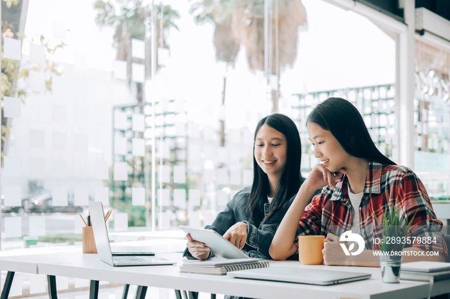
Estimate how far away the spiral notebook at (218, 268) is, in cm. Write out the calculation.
Opposite edges: (179, 267), (268, 266)
Actual size ~ 22.1 cm
Size in pixels = sqrt((268 - 179)**2 + (267 - 266)**2) = 89 px
Focal length ~ 530 px
Distance = focal length * actual size / size in pixels = 530 * 22.1 / 89 = 131.6 cm
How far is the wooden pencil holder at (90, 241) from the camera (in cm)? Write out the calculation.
Opposite edges: (89, 226), (89, 253)
Actual size ~ 10.3 cm
Size in pixels = 253 - 226 = 27 px
Distance = focal length * actual size / size in pixels = 530 * 10.3 / 27 = 202.2 cm
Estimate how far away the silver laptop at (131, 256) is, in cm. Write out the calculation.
Opposite edges: (90, 201), (167, 265)
Actual size ~ 30.1 cm
Size in pixels = sqrt((167 - 90)**2 + (265 - 201)**2) = 100 px
Distance = focal length * actual size / size in pixels = 530 * 30.1 / 100 = 159.5 cm
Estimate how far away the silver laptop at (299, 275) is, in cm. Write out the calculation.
Opposite edges: (231, 271), (357, 280)
Actual size ~ 27.3 cm
Size in pixels = sqrt((357 - 231)**2 + (280 - 271)**2) = 126 px
Distance = focal length * actual size / size in pixels = 530 * 27.3 / 126 = 114.8 cm
